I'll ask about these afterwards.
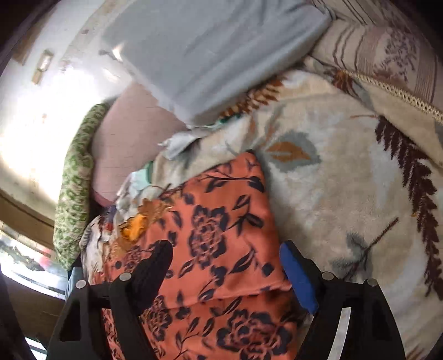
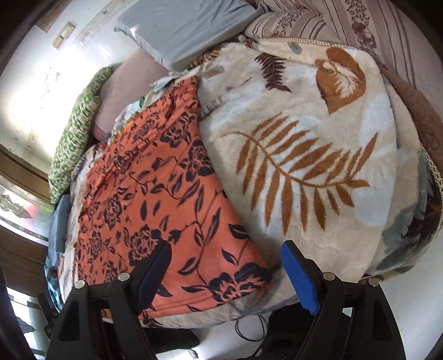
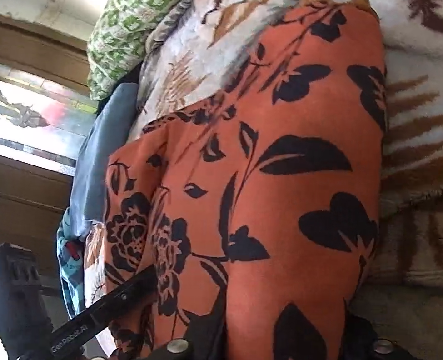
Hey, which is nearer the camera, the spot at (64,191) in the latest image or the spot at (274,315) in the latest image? Going with the spot at (274,315) in the latest image.
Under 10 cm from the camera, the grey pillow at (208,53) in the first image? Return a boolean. false
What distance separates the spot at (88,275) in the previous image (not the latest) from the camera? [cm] About 27.6 cm.
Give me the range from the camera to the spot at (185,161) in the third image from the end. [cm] It's 32.3 cm away.
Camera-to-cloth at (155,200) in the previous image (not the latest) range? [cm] The camera is 24.2 cm from the cloth at (155,200) in the previous image (not the latest).
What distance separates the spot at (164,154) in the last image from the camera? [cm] 24.2 cm or so.
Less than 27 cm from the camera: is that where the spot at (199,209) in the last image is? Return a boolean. true
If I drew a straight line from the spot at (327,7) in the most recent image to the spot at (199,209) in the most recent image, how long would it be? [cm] Roughly 13.5 cm.
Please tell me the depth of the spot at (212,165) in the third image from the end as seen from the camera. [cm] The depth is 27.5 cm.
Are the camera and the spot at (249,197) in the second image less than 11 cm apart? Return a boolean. false
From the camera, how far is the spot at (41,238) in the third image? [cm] 97.1 cm or so.
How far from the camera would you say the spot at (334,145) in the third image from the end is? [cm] It's roughly 15.9 cm from the lens.
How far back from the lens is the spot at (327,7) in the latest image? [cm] About 12.5 cm.
